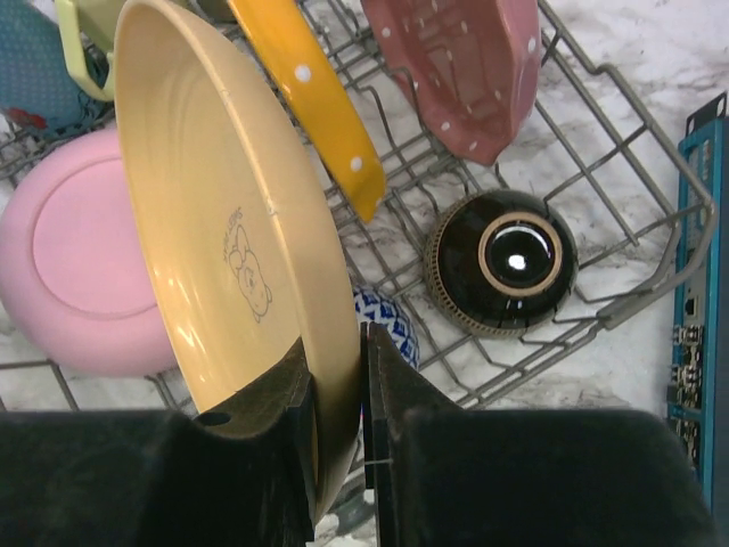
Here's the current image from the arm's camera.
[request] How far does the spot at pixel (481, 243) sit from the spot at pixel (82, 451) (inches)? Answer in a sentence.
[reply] The real-world distance between the spot at pixel (82, 451) and the spot at pixel (481, 243) is approximately 10.7 in.
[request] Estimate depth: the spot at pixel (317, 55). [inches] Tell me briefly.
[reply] The spot at pixel (317, 55) sits 7.5 in from the camera.
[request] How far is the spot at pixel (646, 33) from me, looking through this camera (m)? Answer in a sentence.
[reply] From the viewpoint of this photo, the spot at pixel (646, 33) is 0.370 m away.
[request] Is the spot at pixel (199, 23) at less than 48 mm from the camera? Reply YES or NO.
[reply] NO
